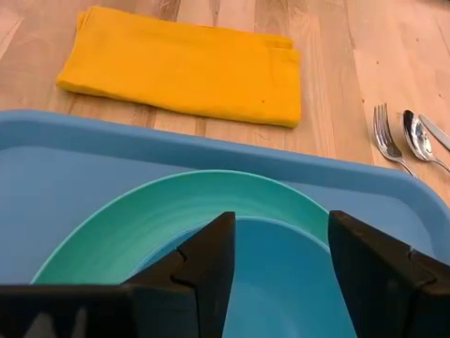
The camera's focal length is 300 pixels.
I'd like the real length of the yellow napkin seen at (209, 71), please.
about 0.229 meters

